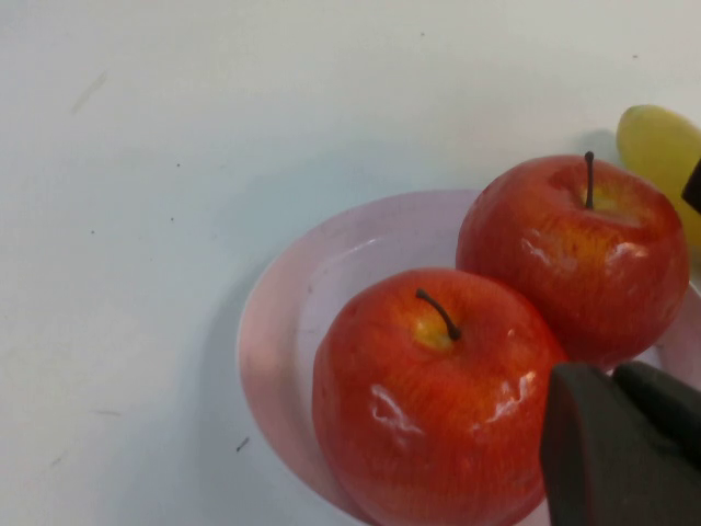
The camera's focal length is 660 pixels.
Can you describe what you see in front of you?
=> I see shiny red apples and part of a yellow object on or beside a pale pink plate on a white surface, with part of my dark gripper at the edge.
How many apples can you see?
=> Two apples
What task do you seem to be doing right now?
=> I seem to be picking up or placing fruit at a plate.
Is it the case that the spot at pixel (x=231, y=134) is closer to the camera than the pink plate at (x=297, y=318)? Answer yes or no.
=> no
